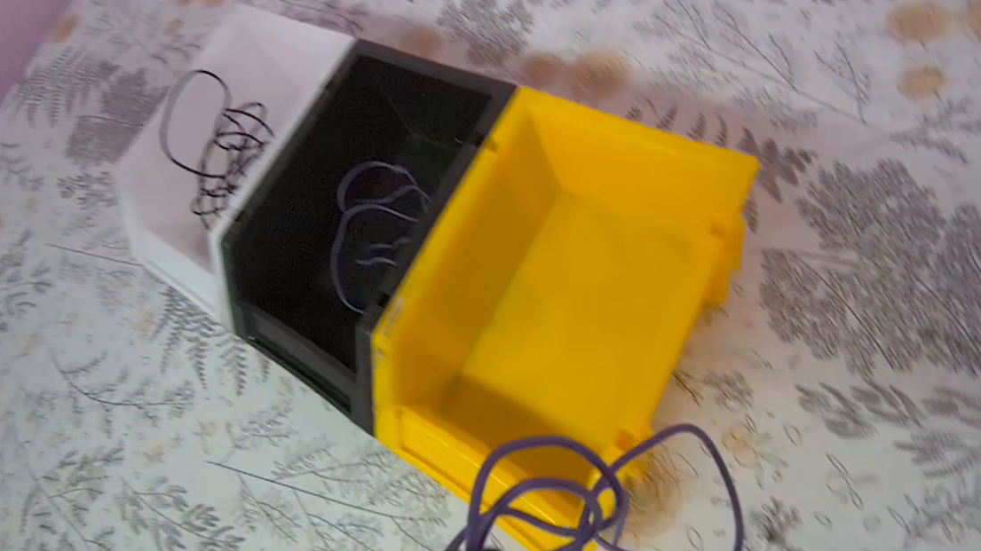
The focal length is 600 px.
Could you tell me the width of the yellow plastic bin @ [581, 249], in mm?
About 123 millimetres, judging by the image.

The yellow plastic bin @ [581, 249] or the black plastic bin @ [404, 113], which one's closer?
Looks like the yellow plastic bin.

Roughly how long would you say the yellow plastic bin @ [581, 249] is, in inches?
Roughly 7.2 inches at its longest.

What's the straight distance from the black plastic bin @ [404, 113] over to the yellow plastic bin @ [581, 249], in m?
Around 0.149 metres, point to point.

